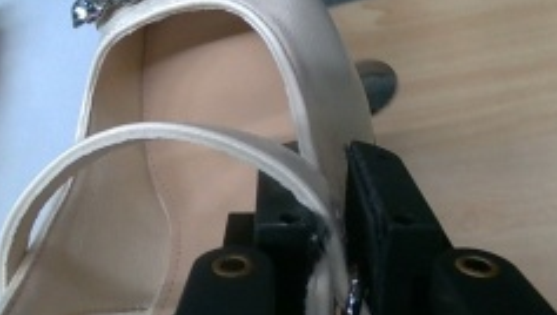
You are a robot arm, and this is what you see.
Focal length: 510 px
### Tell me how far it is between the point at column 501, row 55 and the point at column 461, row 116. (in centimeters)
5.1

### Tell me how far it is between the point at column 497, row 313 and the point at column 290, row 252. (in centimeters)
3.1

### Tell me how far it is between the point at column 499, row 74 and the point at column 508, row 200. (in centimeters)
8.8

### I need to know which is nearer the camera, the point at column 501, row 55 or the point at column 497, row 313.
point at column 497, row 313

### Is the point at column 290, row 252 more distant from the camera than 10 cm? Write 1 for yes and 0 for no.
0

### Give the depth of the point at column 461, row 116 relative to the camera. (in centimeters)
33.6

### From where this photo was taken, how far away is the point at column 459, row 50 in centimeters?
35.7

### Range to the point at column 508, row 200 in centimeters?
30.2

